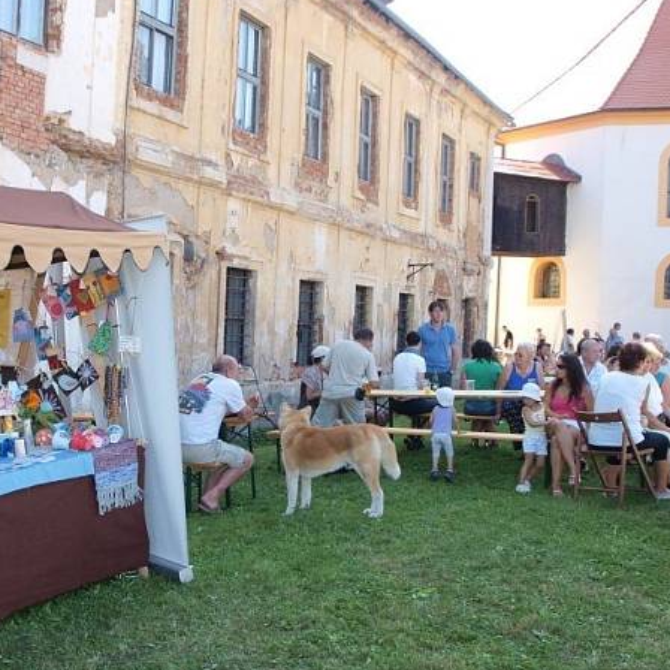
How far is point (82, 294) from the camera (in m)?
6.289
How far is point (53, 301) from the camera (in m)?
6.279
